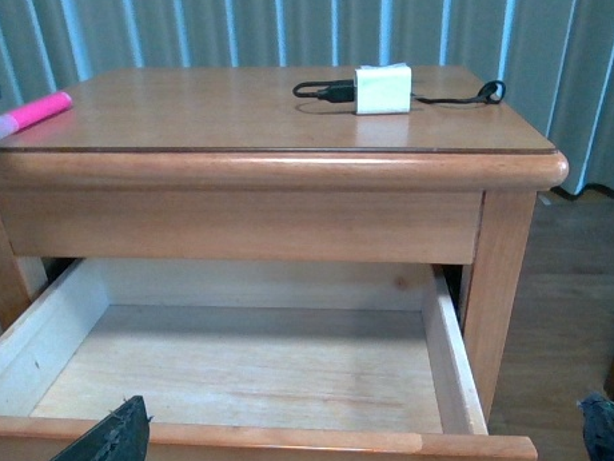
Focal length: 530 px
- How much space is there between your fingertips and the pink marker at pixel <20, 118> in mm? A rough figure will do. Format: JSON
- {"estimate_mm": 445}
